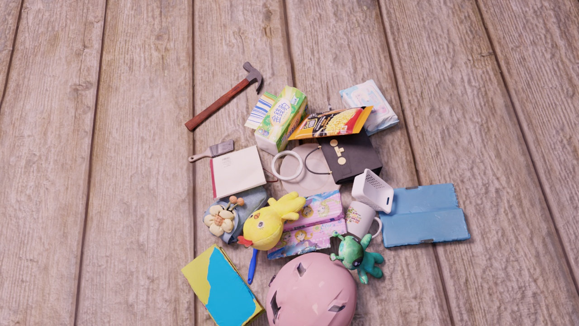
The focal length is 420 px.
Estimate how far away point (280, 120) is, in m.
1.209
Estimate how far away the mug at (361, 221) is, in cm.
114.0
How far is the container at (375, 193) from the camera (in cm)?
114.1
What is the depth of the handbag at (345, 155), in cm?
120.2
